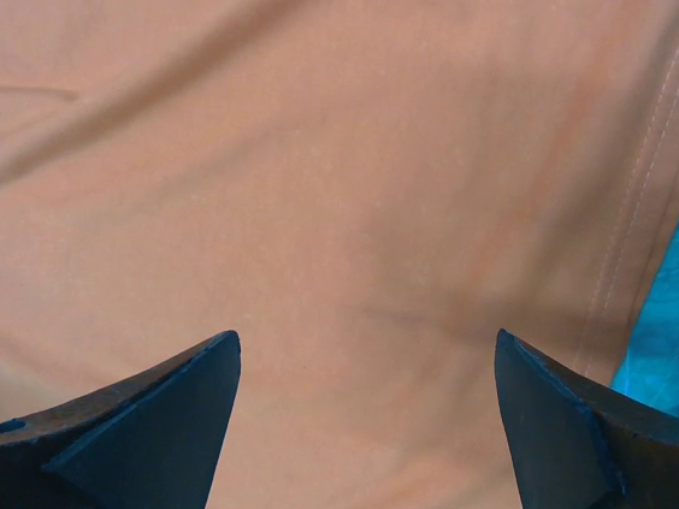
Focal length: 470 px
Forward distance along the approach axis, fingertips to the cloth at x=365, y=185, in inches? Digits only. 3.3
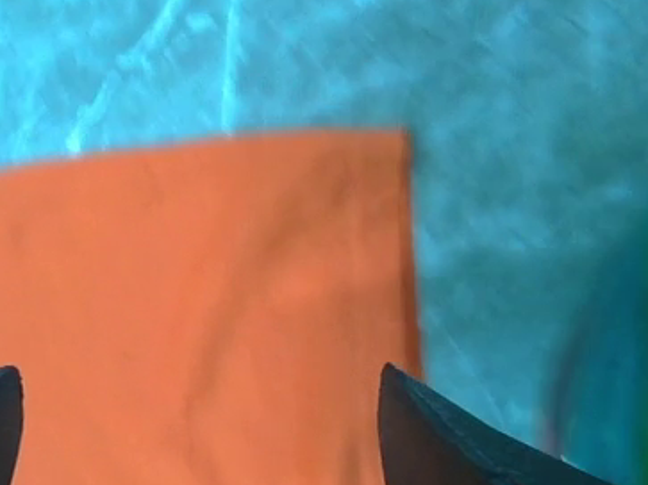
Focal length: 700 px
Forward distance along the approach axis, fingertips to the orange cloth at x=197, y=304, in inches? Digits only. 3.5
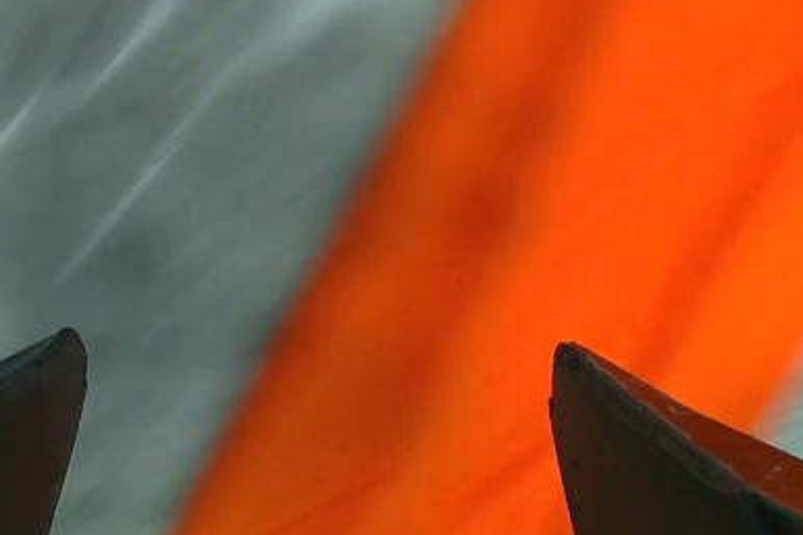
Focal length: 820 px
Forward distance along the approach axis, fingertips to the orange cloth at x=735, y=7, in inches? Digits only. 4.2
